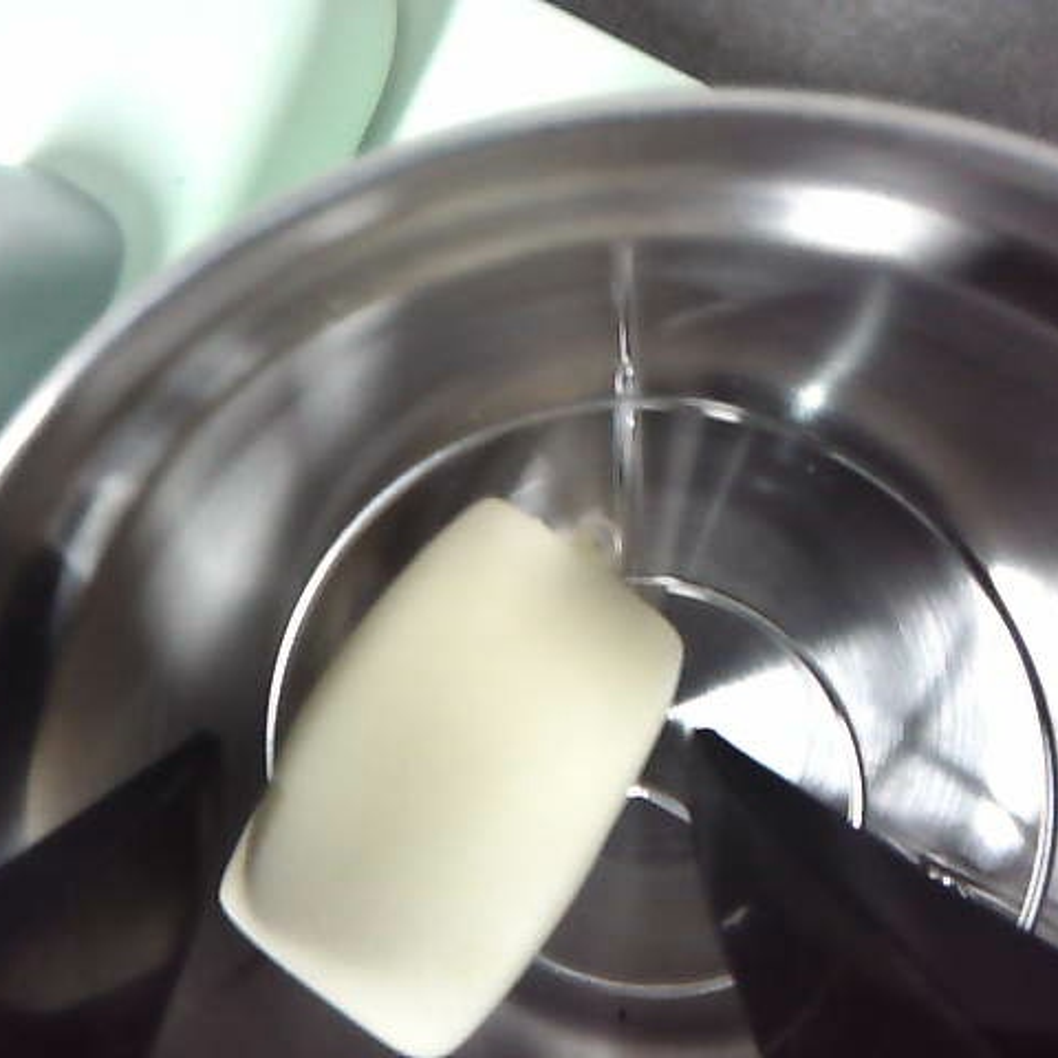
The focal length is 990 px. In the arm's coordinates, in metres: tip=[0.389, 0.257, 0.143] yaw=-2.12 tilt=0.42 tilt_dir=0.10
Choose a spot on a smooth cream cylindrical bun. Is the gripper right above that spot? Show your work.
Smooth cream cylindrical bun: at (455, 858)
Where the gripper would land: (457, 764)
Error right in the picture ≈ 0.004 m
Error up in the picture ≈ -0.005 m
Picture right, in the arm's axes = (cos(yaw), sin(yaw)) = (cos(-2.12), sin(-2.12)) = (-0.522, -0.853)
Picture up, in the arm's axes = (-sin(yaw), cos(yaw)) = (0.853, -0.522)
Move = error right × picture right + error up × picture up = 0.004 × (-0.522, -0.853) + (-0.005) × (0.853, -0.522) = (-0.006, -0.001) m
Target = tip + move = (0.389, 0.257) + (-0.006, -0.001) = (0.383, 0.256) m
Length of the move = √((-0.006)² + (-0.001)²) = 0.006 m
Lined up (within 0.02 m)? 0.006 < 0.02, so yes
